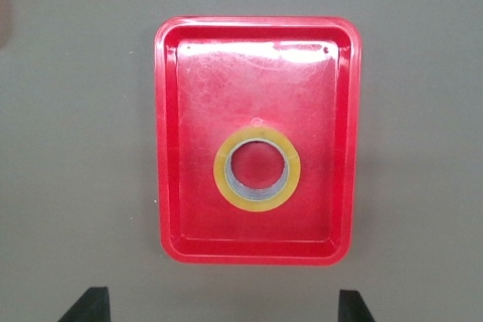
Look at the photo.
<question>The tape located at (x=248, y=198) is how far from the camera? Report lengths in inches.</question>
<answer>roughly 20.0 inches</answer>
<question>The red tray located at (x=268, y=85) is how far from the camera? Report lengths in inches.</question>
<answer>roughly 21.0 inches</answer>
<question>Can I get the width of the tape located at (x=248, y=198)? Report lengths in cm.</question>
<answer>roughly 11.1 centimeters</answer>
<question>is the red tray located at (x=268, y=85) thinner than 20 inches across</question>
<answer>yes</answer>
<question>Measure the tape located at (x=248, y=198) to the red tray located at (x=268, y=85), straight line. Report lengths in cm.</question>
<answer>roughly 15.7 centimeters</answer>
